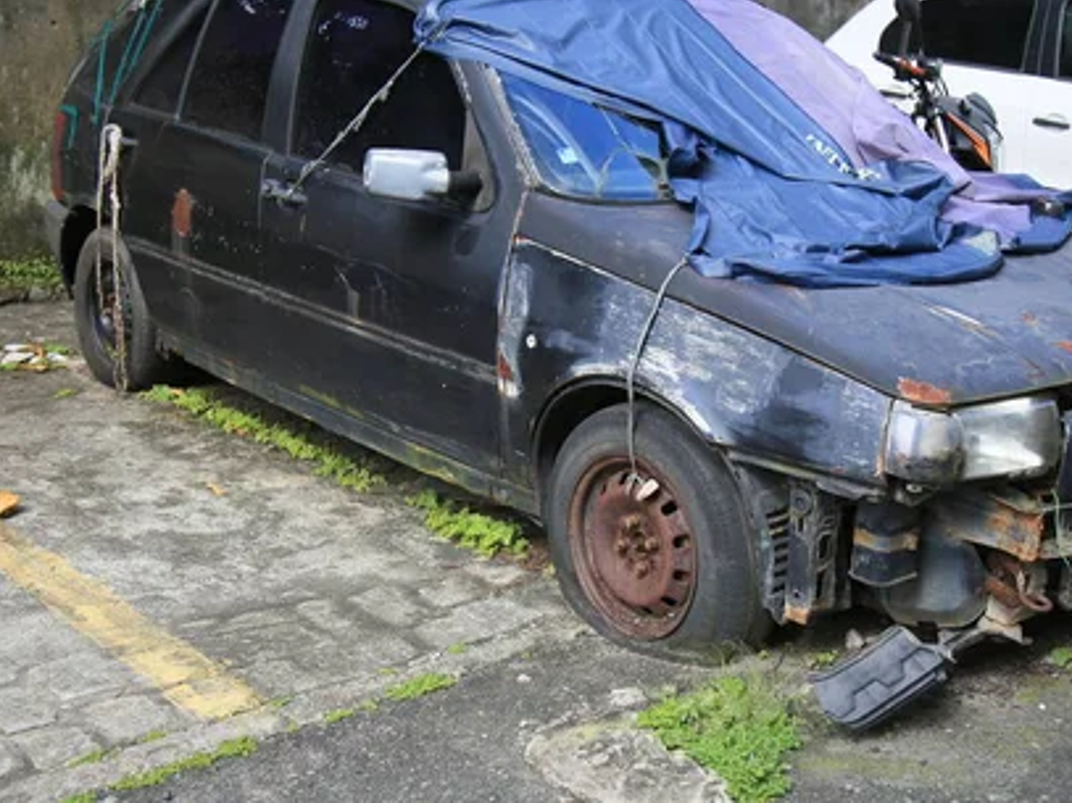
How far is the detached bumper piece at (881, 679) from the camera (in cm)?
364.6
